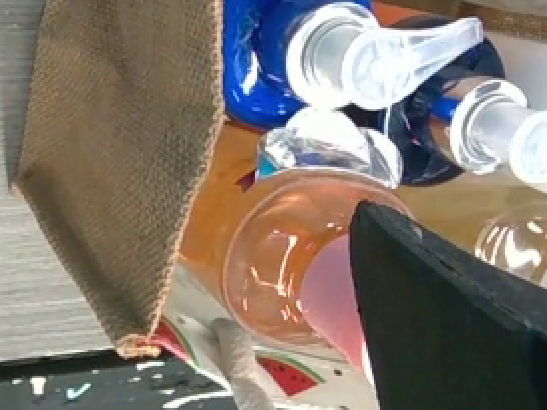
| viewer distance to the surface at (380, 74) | 18.9 cm |
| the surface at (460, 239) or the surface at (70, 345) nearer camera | the surface at (460, 239) |
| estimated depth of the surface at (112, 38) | 27.8 cm |
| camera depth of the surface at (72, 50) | 29.8 cm |
